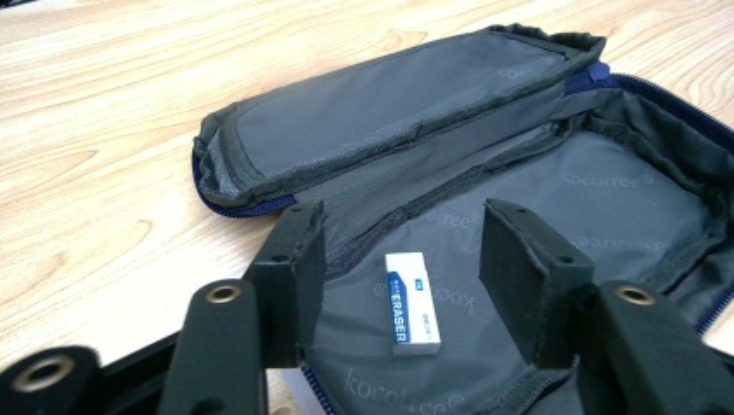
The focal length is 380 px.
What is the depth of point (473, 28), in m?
0.28
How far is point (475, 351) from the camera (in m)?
0.15
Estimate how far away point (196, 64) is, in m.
0.26
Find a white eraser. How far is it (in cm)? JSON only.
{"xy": [416, 338], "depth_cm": 14.7}
